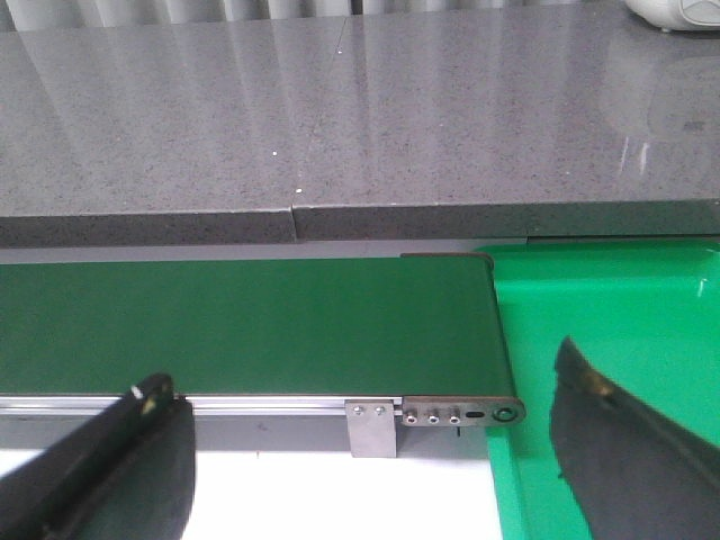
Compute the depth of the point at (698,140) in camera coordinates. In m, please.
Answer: 0.568 m.
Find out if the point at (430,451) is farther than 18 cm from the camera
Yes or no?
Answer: Yes.
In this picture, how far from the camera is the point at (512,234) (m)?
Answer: 0.523 m.
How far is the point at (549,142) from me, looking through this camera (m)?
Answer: 0.585 m.
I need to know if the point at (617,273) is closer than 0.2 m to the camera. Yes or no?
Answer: No.
